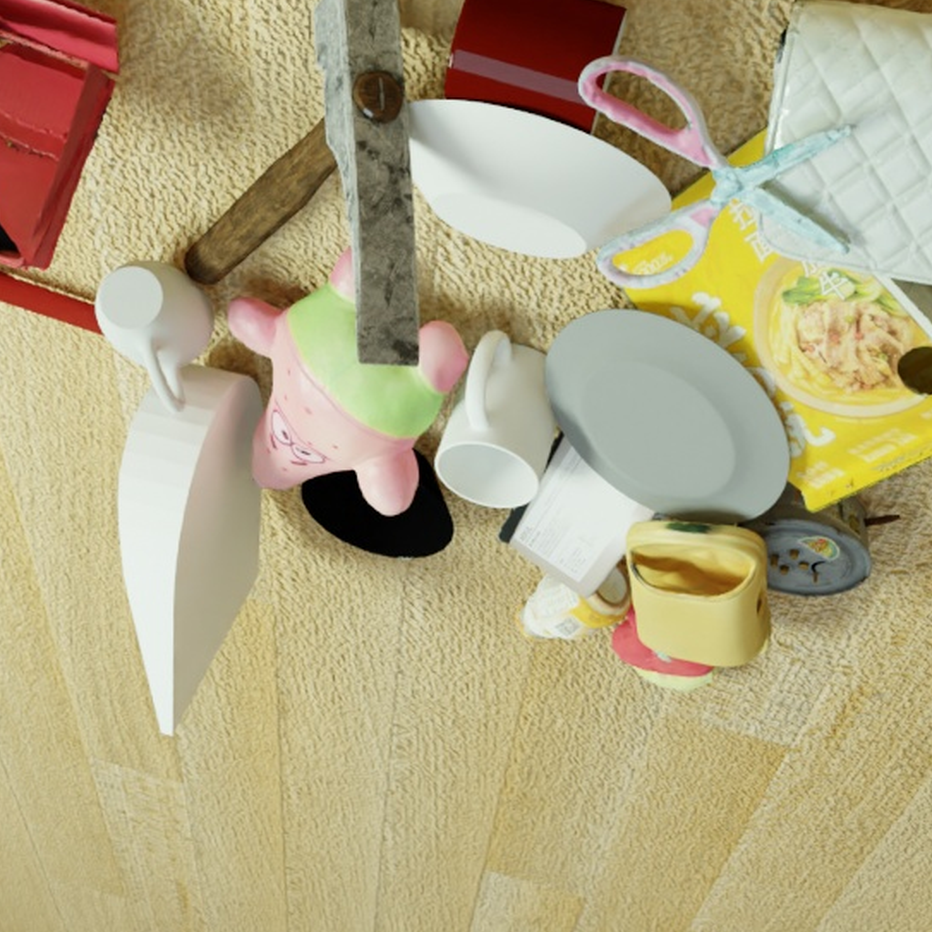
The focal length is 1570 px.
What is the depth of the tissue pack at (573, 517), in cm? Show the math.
Edge pixels: (609, 482), (544, 573)
Physical size ≈ 8.3 cm
Apparent size = √((609 − 544)² + (573 − 482)²) = 112 px
Distance from the camera = focal length × physical size ÷ apparent size = 1570 × 8.3 ÷ 112 = 116.3 cm
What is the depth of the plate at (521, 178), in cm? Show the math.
Edge pixels: (409, 144), (670, 209)
Physical size ≈ 15.6 cm
Apparent size = √((670 − 409)² + (209 − 144)²) = 269 px
Distance from the camera = focal length × physical size ÷ apparent size = 1570 × 15.6 ÷ 269 = 91.0 cm
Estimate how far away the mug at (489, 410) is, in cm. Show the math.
Edge pixels: (533, 348), (475, 503)
Physical size ≈ 11.5 cm
Apparent size = √((533 − 475)² + (503 − 348)²) = 165 px
Distance from the camera = focal length × physical size ÷ apparent size = 1570 × 11.5 ÷ 165 = 109.4 cm
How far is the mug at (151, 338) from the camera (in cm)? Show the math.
Edge pixels: (95, 297), (184, 396)
Physical size ≈ 9.2 cm
Apparent size = √((184 − 95)² + (396 − 297)²) = 133 px
Distance from the camera = focal length × physical size ÷ apparent size = 1570 × 9.2 ÷ 133 = 108.6 cm
